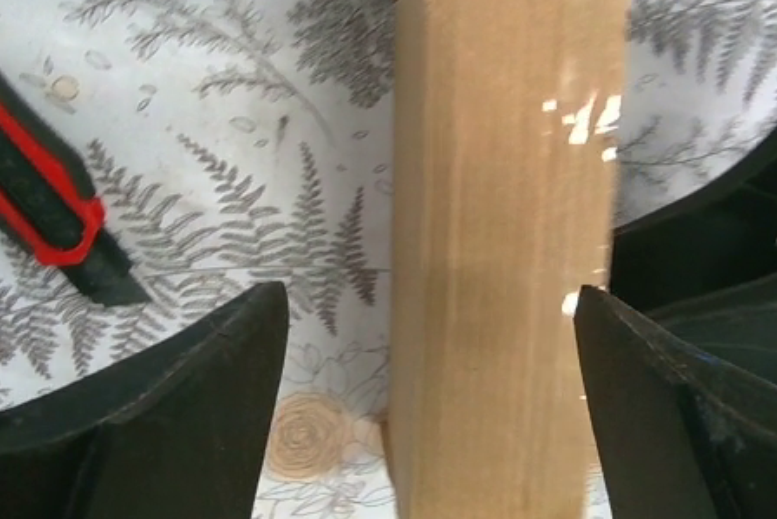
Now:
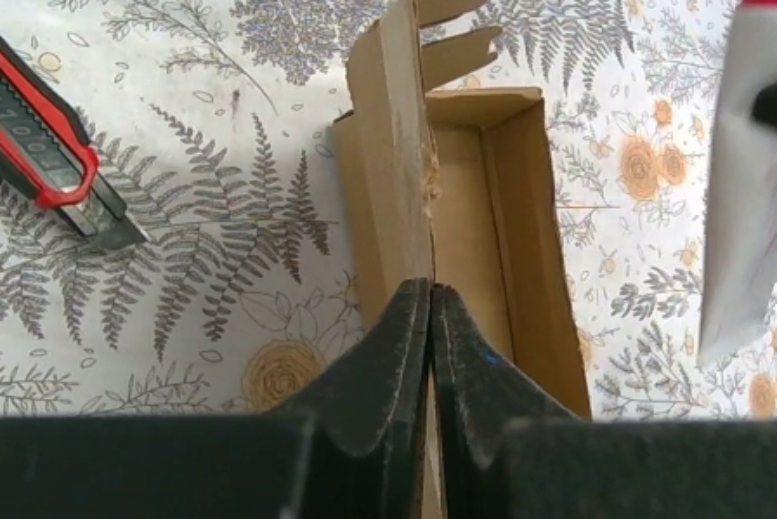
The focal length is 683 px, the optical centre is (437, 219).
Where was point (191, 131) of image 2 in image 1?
[224, 165]
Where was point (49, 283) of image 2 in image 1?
[58, 326]
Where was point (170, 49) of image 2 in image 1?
[208, 67]
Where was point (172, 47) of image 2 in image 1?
[210, 65]
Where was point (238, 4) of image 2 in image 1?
[299, 5]
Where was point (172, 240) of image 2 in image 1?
[192, 286]
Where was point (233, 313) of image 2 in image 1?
hidden
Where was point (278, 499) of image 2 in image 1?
on the gripper
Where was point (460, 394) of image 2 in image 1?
on the gripper
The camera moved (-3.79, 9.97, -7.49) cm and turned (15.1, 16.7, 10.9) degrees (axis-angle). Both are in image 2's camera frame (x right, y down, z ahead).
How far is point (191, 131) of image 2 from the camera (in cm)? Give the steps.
In image 1: (224, 165)
Lens distortion: small
Without the rotation = (224, 165) rotated by (-15.1, -16.7, -10.9) degrees = (-22, 423)
Parallax in y = 423 - 131 = 292 px
Pixels from centre = 423 - 219 = 204 px
Depth = (focal length * move down - pixels from centre * move ahead) / parallax = (683 * 9.97 - 204 * (-7.49)) / 292 = (6809.51 - (-1527.96)) / 292 = 8337.47 / 292 = 28.6 cm
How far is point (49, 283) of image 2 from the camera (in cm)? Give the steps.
In image 1: (58, 326)
Lens distortion: small
Without the rotation = (58, 326) rotated by (-15.1, -16.7, -10.9) degrees = (-271, 706)
Parallax in y = 706 - 283 = 423 px
Pixels from centre = 706 - 219 = 487 px
Depth = (focal length * move down - pixels from centre * move ahead) / parallax = (683 * 9.97 - 487 * (-7.49)) / 423 = (6809.51 - (-3647.63)) / 423 = 10457.14 / 423 = 24.7 cm
